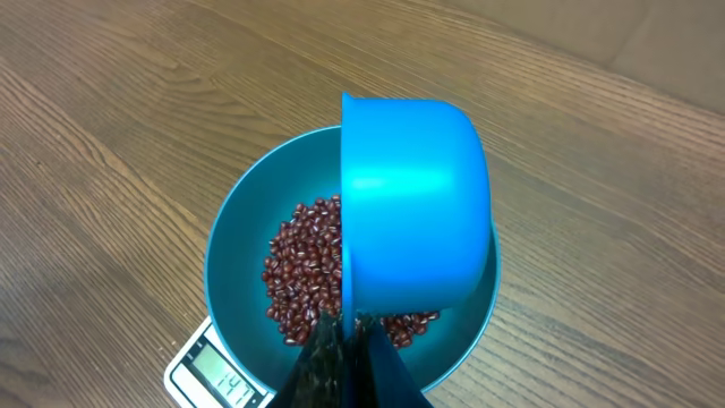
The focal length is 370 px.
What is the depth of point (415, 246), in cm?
10.8
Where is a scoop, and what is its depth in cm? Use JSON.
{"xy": [414, 173], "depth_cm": 10.8}
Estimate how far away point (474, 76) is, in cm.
38.6
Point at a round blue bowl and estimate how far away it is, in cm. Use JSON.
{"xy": [292, 176], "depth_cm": 26.1}
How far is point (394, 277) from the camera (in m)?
0.110
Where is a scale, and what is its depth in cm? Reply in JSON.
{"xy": [207, 383], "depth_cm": 26.3}
